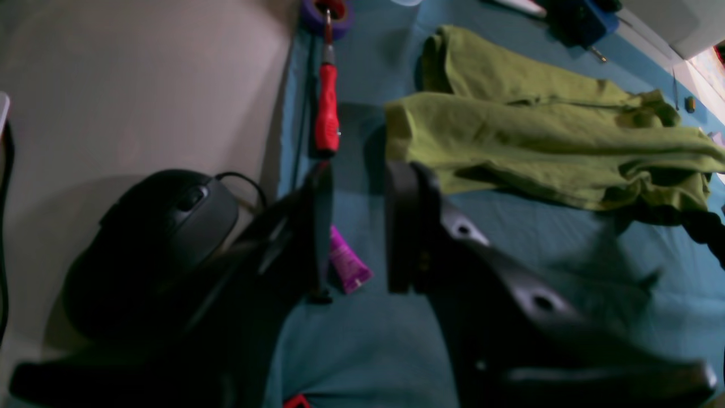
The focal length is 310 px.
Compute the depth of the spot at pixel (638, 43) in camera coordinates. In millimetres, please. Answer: 615mm.
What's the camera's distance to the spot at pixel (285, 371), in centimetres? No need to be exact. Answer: 21cm.
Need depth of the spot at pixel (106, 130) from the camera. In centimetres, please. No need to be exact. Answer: 21cm.
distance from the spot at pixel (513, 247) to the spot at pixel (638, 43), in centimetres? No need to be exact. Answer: 62cm.
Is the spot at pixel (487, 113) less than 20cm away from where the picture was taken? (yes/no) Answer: No.
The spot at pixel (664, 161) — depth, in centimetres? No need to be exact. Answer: 40cm.
